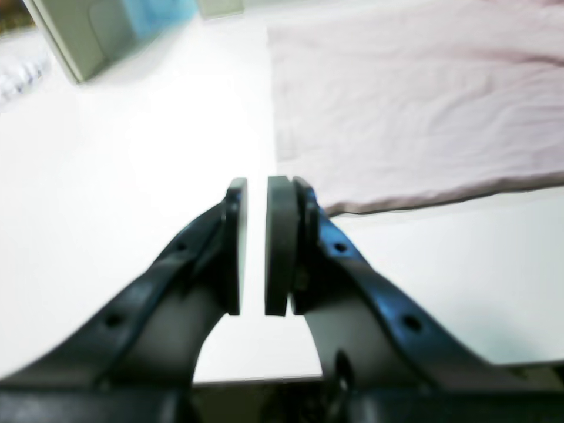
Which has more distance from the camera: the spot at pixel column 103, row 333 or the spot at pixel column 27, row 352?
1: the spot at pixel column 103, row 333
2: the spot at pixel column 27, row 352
2
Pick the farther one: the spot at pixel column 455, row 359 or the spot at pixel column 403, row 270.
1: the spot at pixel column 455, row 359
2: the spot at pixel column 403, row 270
2
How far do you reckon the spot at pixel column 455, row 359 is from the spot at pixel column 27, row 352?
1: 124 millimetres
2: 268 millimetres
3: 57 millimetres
2
